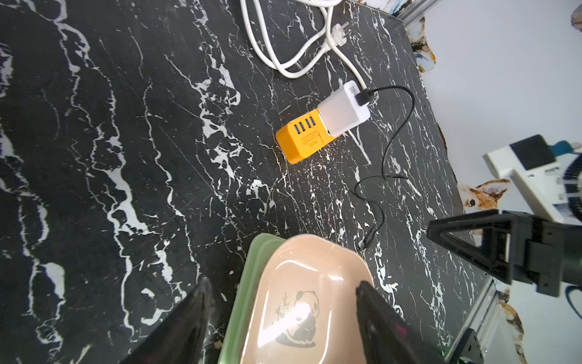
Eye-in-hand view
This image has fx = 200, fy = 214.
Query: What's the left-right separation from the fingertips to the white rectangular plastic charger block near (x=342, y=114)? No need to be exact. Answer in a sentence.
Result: I need to move sideways to line up with the white rectangular plastic charger block near (x=342, y=114), and the move is 7 cm right.
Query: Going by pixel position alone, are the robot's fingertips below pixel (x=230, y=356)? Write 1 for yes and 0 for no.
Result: 0.
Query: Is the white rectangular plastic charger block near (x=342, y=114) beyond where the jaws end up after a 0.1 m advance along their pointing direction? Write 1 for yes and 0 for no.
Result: 1
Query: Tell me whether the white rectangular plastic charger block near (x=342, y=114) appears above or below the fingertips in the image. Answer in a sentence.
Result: In the image, the white rectangular plastic charger block near (x=342, y=114) is above the fingertips.
